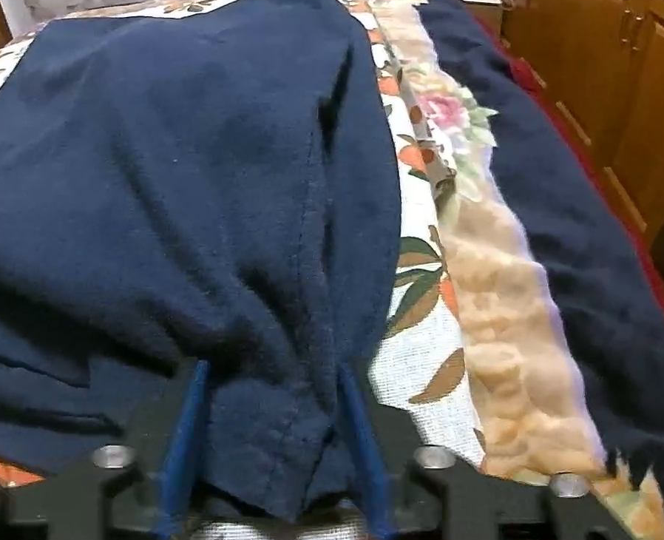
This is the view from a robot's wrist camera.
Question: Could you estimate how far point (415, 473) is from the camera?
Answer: The depth is 76 millimeters.

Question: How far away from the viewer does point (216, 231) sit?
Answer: The camera is 131 millimeters from point (216, 231).

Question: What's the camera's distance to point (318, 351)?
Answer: 118 millimeters or so.

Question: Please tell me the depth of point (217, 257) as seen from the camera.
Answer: Close to 126 millimeters.

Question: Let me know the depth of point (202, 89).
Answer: Approximately 160 millimeters.

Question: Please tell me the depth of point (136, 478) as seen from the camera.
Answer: Around 70 millimeters.

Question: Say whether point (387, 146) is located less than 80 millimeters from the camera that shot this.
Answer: no

